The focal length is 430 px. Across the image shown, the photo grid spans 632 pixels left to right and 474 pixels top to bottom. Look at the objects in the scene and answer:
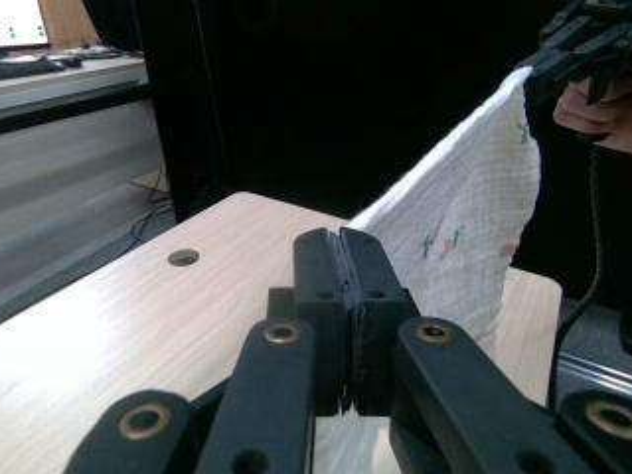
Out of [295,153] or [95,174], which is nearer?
[295,153]

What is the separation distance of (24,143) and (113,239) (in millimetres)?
628

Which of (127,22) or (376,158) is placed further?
(127,22)

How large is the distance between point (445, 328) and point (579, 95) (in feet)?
1.115

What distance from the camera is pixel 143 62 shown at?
1437 millimetres

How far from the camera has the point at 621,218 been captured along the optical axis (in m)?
1.249

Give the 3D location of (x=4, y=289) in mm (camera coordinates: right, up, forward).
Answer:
(-1183, -200, 1557)

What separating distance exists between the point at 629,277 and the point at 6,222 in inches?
81.08

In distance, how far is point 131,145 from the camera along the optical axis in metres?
1.852

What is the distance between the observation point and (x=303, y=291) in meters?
0.084

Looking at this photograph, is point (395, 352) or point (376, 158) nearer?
point (395, 352)

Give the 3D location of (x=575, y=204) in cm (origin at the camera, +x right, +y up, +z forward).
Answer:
(74.6, 9.4, 126.8)

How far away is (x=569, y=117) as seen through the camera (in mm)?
354

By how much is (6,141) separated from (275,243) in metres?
1.250

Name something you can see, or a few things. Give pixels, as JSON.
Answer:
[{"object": "cloth", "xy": [467, 228]}]

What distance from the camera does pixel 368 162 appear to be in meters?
1.417

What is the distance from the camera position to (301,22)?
4.225ft

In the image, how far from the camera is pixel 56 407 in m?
0.423
